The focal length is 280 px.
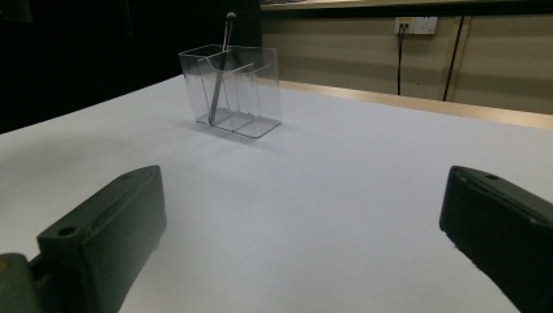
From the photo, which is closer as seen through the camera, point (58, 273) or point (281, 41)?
point (58, 273)

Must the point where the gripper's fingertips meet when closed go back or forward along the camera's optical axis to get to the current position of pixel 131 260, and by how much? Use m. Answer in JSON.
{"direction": "back", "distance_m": 0.043}

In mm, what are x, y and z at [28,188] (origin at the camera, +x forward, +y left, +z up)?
(313, 276, -36)

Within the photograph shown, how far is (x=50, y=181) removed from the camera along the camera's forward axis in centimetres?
32.1

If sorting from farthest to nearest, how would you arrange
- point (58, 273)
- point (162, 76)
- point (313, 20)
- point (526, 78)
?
1. point (313, 20)
2. point (526, 78)
3. point (162, 76)
4. point (58, 273)

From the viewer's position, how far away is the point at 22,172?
0.344m

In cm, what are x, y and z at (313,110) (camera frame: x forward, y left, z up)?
(42.8, -5.7, 6.9)

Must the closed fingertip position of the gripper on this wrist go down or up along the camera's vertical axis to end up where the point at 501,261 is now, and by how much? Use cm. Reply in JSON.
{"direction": "down", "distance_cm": 1.9}

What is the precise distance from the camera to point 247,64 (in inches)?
15.14

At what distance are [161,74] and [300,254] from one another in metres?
0.997

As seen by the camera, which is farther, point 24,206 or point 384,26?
point 384,26

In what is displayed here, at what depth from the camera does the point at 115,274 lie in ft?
0.207

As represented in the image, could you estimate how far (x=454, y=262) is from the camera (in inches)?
7.36

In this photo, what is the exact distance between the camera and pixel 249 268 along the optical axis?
0.653ft

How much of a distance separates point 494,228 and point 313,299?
0.431ft

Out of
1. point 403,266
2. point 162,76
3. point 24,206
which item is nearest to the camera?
point 403,266

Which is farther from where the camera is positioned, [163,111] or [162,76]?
[162,76]

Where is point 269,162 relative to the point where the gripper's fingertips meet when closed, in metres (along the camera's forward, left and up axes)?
(0.202, 0.016, -0.001)

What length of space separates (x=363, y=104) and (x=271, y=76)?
15.7 cm

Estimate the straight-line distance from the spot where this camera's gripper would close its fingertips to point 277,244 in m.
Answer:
0.119

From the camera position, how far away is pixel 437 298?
0.168 metres

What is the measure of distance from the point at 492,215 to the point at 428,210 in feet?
0.585

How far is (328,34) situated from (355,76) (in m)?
0.263

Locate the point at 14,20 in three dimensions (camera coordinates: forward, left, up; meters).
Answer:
(0.279, 0.258, 0.134)

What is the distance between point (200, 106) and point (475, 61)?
1321 mm

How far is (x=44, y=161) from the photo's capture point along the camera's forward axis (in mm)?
365

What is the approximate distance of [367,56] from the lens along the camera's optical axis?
143.9cm
